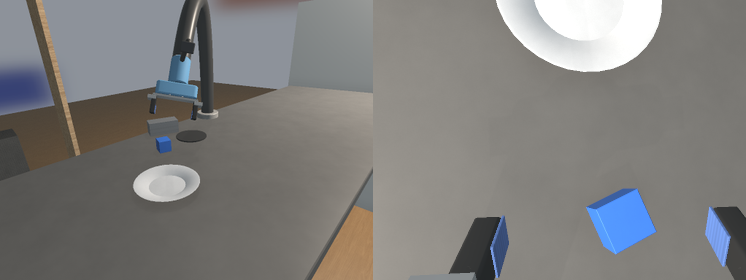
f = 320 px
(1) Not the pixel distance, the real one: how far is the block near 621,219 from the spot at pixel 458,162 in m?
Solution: 0.130 m.
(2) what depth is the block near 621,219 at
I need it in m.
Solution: 0.230 m.
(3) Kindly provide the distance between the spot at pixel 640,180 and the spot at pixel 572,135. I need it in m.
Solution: 0.070 m.
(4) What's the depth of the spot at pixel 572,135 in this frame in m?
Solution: 0.271 m.
